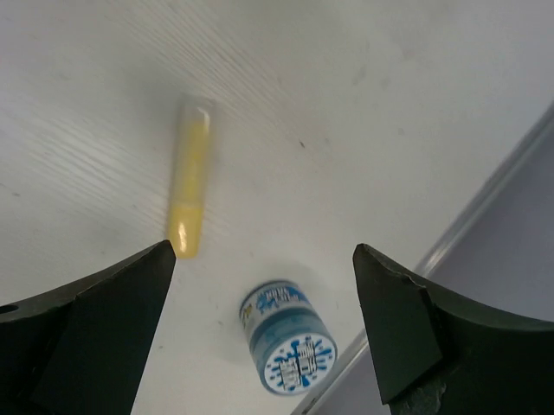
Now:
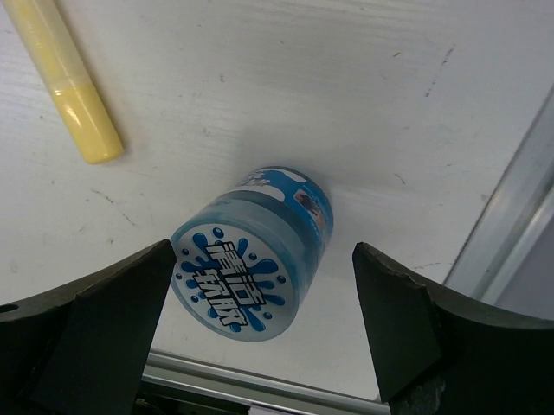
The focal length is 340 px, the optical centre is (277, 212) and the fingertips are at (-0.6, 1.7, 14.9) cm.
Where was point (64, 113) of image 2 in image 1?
[176, 224]
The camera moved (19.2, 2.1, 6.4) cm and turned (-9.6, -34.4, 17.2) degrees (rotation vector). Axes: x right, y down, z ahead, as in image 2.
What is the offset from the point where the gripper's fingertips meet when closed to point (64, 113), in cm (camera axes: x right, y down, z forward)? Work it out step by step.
Match in image 1: (176, 224)
Lens distortion: small
With the camera's turn undone = (176, 224) rotated by (9.6, 34.4, -17.2) degrees = (383, 164)
Parallax in x = 383 - 64 = 319 px
Pixels from centre = 383 - 277 = 106 px
Depth = (focal length · move right - pixels from centre · move ahead) / parallax = (340 · 19.2 - 106 · 6.4) / 319 = (6528 - 678.4) / 319 = 5849.6 / 319 = 18.3 cm
Right of the camera ≈ -11.6 cm
Down from the camera ≈ -5.4 cm
From the fingertips = (right, down, depth) - fingertips = (-11.6, -5.4, 18.3) - (-0.6, 1.7, 14.9) = (-11.0, -7.1, 3.4) cm
Would closing now pinch that exact spot? no
